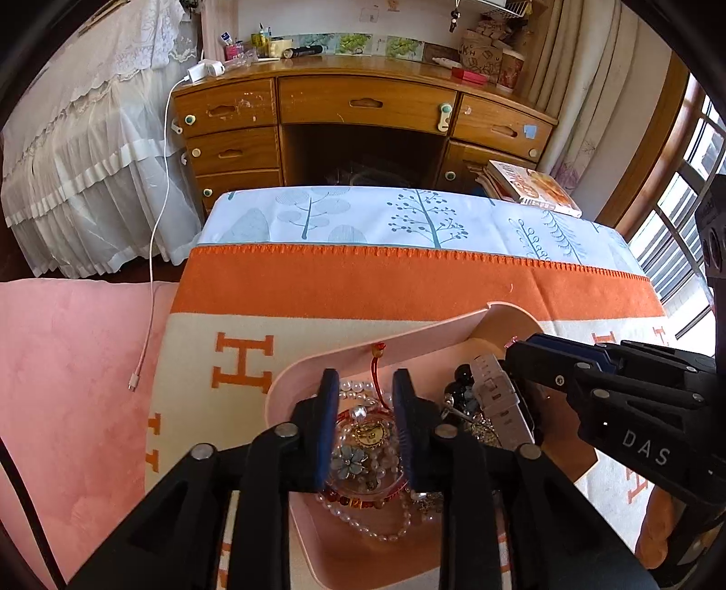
### Estimate how far the tree-print sheet at (x=409, y=223) lies from the surface at (x=563, y=219) in the physical scene. Use millimetres. A rough figure will do.
Looks like 264 millimeters.

### For this image, determine the depth of the surface at (x=511, y=276). Use millimetres. A rough figure will do.
245 millimeters from the camera.

### I need to know which is nearer the camera, the wooden desk at (x=363, y=105) or the tree-print sheet at (x=409, y=223).
The tree-print sheet, I think.

### I'm trying to figure out if the blanket at (x=409, y=282) or the grey watch strap at (x=499, y=395) is closer to the camera. Which?
Pretty sure it's the grey watch strap.

